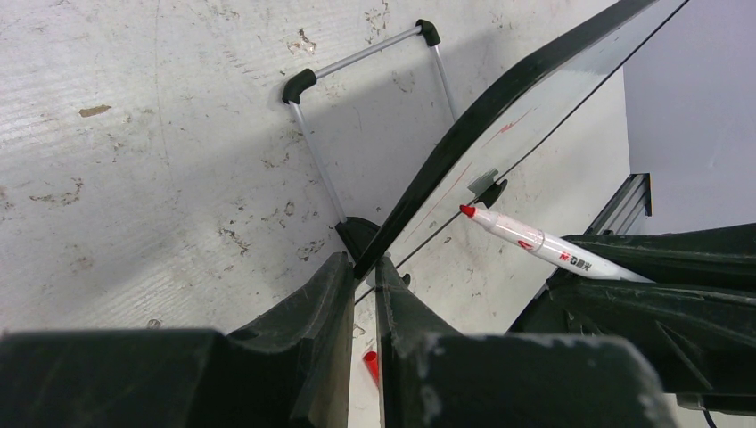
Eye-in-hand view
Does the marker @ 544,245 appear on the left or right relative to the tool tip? right
